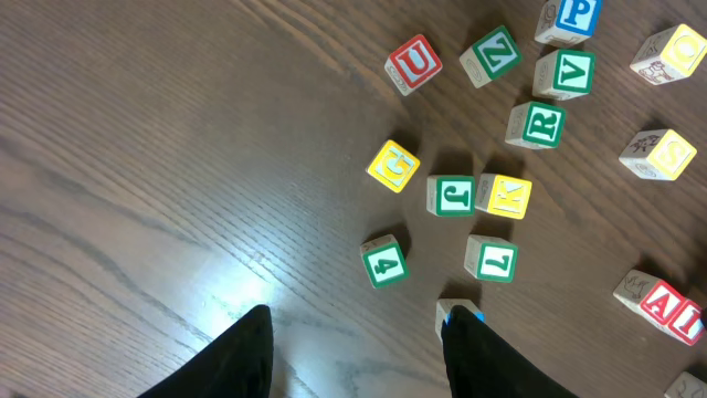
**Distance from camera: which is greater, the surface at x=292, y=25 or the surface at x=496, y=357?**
the surface at x=292, y=25

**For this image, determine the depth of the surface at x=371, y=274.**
27.6 cm

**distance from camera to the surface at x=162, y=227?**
29.7 cm

